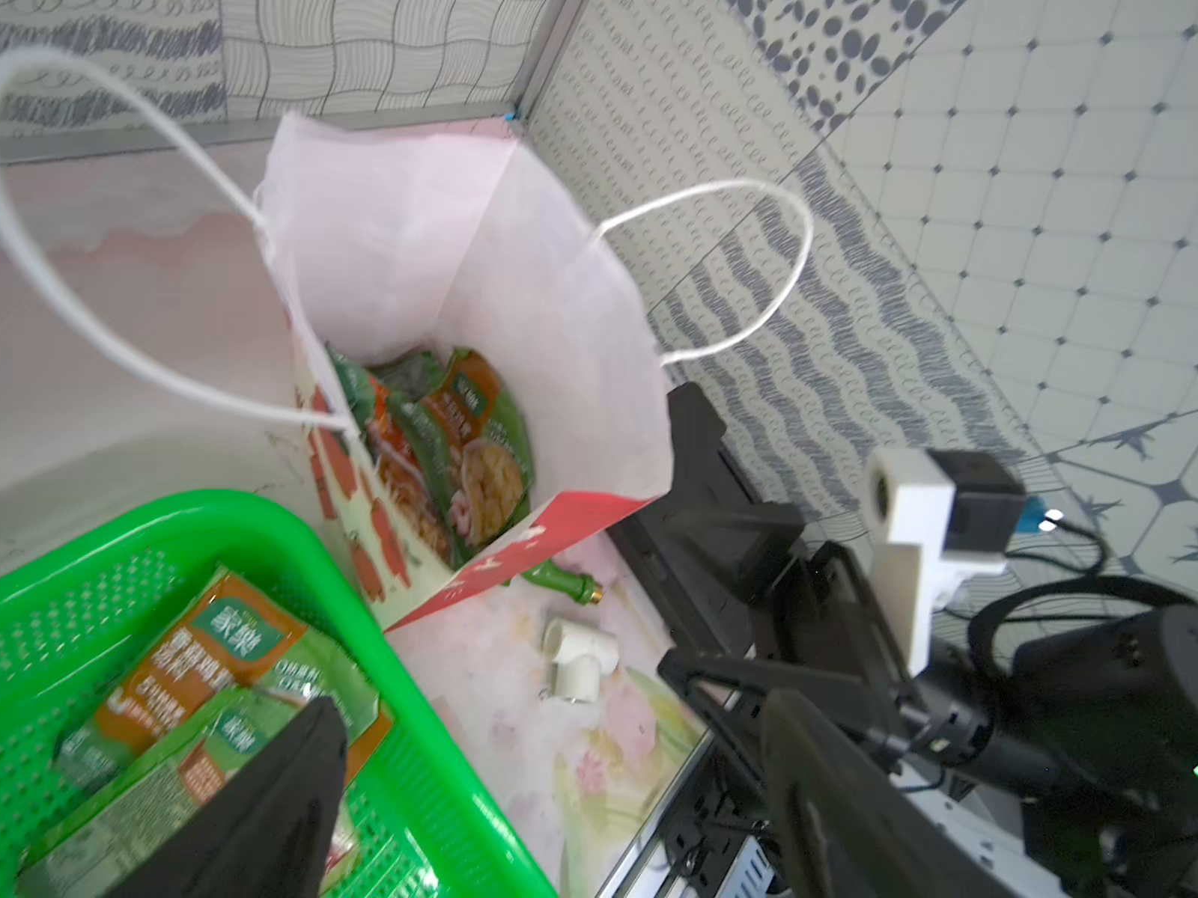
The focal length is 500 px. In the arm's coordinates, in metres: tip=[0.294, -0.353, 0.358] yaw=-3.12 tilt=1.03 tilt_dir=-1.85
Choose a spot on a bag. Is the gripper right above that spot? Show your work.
Bag: at (426, 241)
Where the gripper would land: (365, 725)
Error right in the picture: about -0.021 m, ignoring height (the point only appears right of the landing spot because of the viewpoint)
Error up in the picture: about 0.245 m
Picture right, in the arm's axes = (cos(yaw), sin(yaw)) = (cos(-3.12), sin(-3.12)) = (-1.000, -0.022)
Picture up, in the arm's axes = (-sin(yaw), cos(yaw)) = (0.022, -1.000)
Move = error right * picture right + error up * picture up = -0.021 * (-1.000, -0.022) + 0.245 * (0.022, -1.000) = (0.026, -0.245) m
Target = tip + move = (0.294, -0.353) + (0.026, -0.245) = (0.320, -0.598) m
Distance to move = sqrt(0.026^2 + (-0.245)^2) = 0.246 m
Lined up (within 0.02 m)? 0.246 >= 0.02, so no
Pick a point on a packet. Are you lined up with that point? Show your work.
Packet: at (236, 640)
Where the gripper would land: (365, 725)
Error right in the picture: about -0.077 m
Error up in the picture: about 0.042 m
Picture right, in the arm's axes = (cos(yaw), sin(yaw)) = (cos(-3.12), sin(-3.12)) = (-1.000, -0.022)
Picture up, in the arm's axes = (-sin(yaw), cos(yaw)) = (0.022, -1.000)
Move = error right * picture right + error up * picture up = -0.077 * (-1.000, -0.022) + 0.042 * (0.022, -1.000) = (0.078, -0.040) m
Target = tip + move = (0.294, -0.353) + (0.078, -0.040) = (0.372, -0.393) m
Distance to move = sqrt(0.078^2 + (-0.040)^2) = 0.088 m
Lined up (within 0.02 m)? 0.088 >= 0.02, so no
